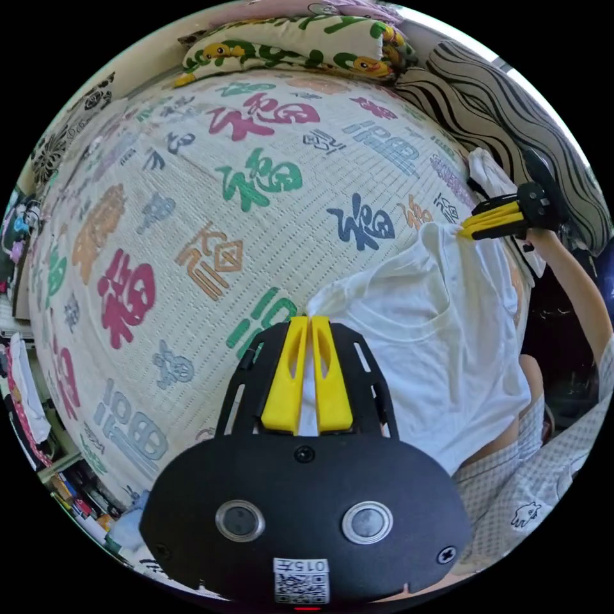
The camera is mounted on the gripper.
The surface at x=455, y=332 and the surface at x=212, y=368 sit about 0.328 metres from each other.
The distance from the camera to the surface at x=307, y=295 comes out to 0.187 metres.
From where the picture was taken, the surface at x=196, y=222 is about 0.175 metres away.
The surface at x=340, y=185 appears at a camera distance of 0.200 metres.
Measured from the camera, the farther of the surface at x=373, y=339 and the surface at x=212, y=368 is the surface at x=373, y=339.
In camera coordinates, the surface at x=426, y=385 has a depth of 0.209 metres.
